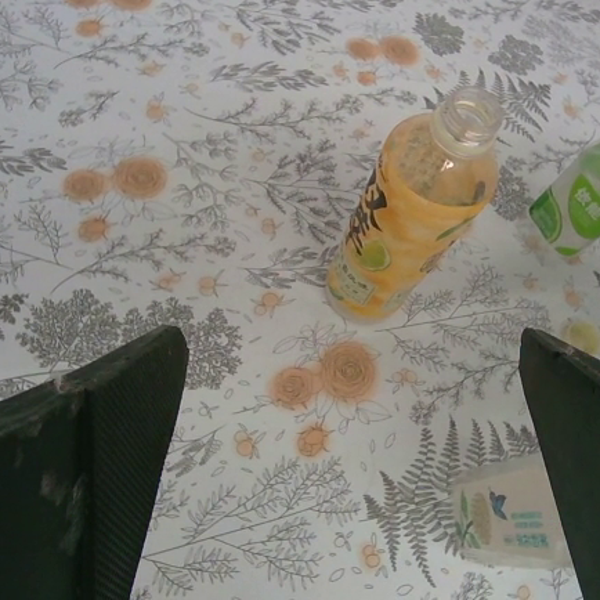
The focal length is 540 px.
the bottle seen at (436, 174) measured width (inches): 2.3
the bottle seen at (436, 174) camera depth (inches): 10.2
